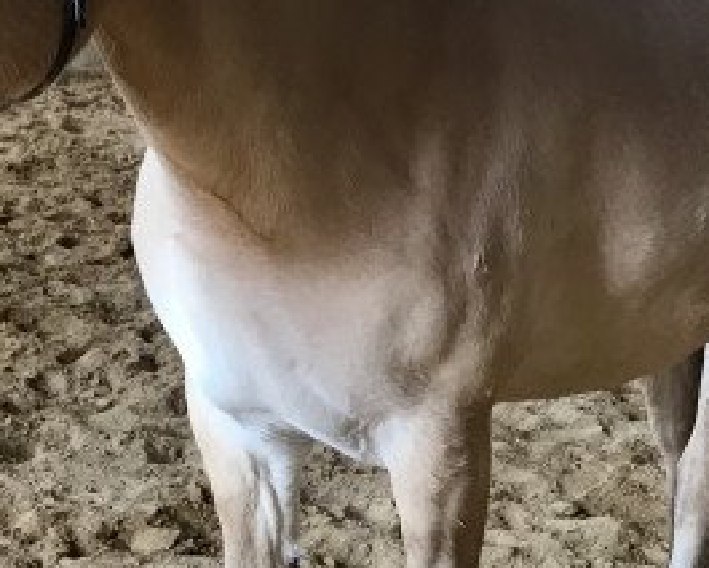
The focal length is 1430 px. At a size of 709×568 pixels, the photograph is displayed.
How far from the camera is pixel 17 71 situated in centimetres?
134

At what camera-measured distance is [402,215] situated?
159 centimetres

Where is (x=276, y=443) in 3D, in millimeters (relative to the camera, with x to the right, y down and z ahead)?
(-100, 205, 1836)

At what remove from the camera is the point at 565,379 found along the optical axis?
1.93 m

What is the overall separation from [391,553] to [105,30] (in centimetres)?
168

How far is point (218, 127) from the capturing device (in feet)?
4.97

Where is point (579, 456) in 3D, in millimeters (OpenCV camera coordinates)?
(530, 407, 3387)

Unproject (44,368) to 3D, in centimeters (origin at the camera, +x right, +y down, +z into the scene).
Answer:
(-81, 22, 371)

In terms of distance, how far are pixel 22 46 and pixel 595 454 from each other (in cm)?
235

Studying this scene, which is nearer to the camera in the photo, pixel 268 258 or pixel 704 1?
pixel 268 258

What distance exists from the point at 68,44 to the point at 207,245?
333 millimetres

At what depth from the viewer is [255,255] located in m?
1.59

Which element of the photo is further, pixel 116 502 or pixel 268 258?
pixel 116 502

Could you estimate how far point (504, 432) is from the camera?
353cm

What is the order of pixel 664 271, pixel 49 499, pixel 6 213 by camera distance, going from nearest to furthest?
pixel 664 271 → pixel 49 499 → pixel 6 213

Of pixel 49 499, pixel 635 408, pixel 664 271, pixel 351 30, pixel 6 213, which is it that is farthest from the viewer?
pixel 6 213

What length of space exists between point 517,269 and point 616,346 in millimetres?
341

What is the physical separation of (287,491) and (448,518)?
0.27 metres

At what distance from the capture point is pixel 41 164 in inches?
225

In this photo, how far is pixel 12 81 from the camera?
1.35 m

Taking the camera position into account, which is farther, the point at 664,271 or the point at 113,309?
the point at 113,309

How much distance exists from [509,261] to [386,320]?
17cm

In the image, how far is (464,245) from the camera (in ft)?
5.30
